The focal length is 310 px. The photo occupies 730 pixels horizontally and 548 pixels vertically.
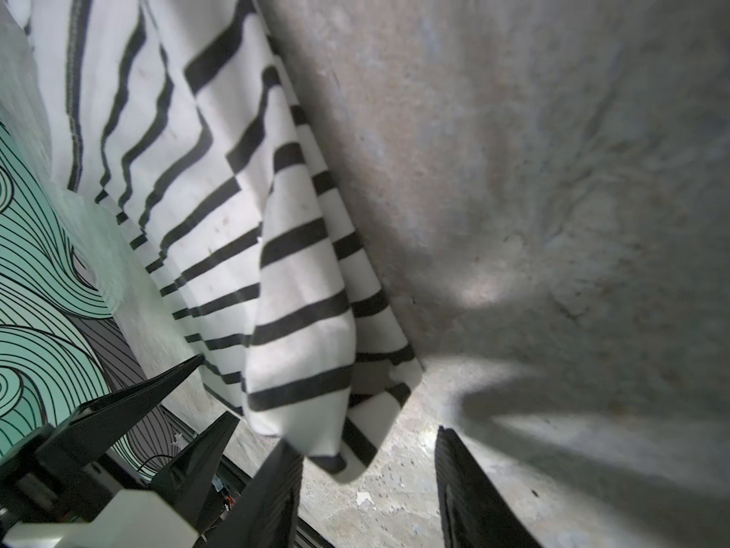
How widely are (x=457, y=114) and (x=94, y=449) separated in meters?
0.24

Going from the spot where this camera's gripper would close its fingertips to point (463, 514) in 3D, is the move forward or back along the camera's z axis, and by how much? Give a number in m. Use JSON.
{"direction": "back", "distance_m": 0.024}

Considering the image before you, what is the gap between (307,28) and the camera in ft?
0.25

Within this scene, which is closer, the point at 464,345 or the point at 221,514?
the point at 464,345

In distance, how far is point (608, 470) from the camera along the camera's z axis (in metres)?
0.07

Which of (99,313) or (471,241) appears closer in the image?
(471,241)

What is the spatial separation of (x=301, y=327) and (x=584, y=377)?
0.223 feet

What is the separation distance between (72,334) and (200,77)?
0.71 m

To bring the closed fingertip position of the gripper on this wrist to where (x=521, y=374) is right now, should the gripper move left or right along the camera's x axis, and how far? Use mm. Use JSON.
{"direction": "right", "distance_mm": 41}

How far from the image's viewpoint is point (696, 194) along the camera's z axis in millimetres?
49

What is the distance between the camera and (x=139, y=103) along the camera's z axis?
107 millimetres

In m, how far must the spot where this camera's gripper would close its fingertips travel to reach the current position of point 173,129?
0.12

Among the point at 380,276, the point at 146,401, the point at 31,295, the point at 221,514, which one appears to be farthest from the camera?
the point at 31,295

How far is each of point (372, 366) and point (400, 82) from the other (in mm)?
73

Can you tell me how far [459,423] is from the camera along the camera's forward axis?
0.10m

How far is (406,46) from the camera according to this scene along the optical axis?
2.56 inches

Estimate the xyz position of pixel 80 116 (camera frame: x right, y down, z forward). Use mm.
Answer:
(-127, -65, 134)

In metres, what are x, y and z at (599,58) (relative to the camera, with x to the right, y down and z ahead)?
(0.037, -0.032, 0.049)

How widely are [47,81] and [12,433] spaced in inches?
26.68

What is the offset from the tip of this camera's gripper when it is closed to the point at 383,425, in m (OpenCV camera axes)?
(0.007, -0.007, -0.002)

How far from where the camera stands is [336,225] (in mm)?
89

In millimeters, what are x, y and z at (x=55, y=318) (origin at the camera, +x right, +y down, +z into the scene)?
(-558, 76, 544)

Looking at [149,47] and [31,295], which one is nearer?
[149,47]

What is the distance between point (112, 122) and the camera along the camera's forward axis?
0.411 feet

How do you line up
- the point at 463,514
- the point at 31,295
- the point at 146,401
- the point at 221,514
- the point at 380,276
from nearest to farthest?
the point at 463,514 < the point at 380,276 < the point at 146,401 < the point at 221,514 < the point at 31,295

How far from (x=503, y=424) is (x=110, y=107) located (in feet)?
0.58

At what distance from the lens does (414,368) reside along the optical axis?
0.324 ft
